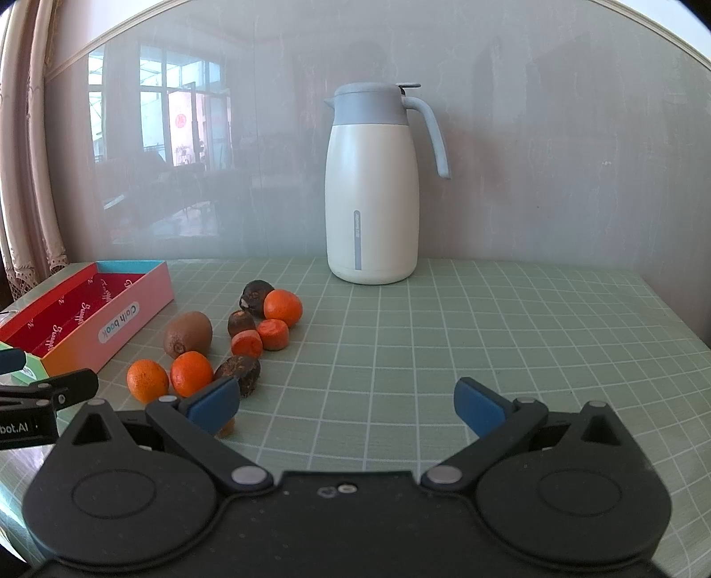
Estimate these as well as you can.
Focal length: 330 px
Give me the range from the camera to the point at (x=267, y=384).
289 millimeters
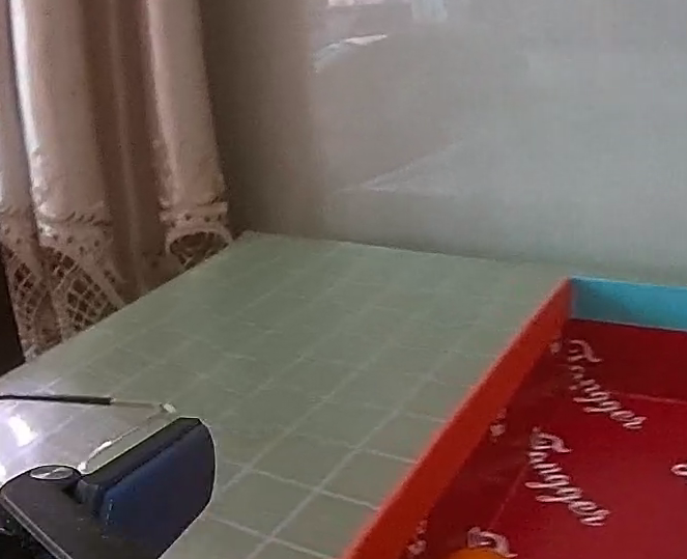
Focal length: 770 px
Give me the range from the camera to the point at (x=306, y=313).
500 millimeters
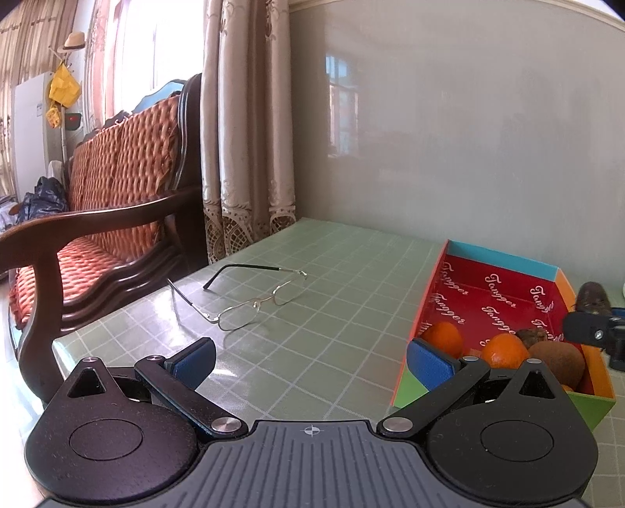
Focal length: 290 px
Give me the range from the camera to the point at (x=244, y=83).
529 millimeters
